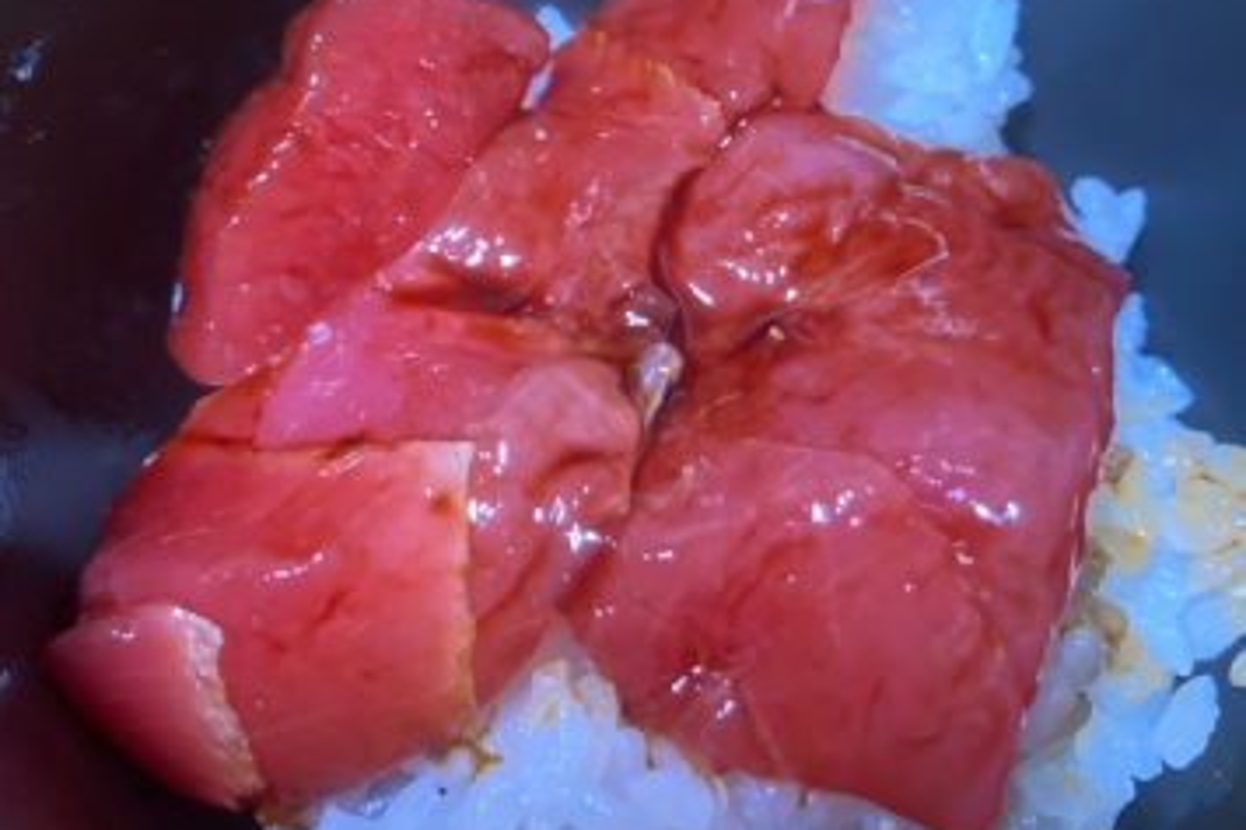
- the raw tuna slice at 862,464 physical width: 0.03 metres
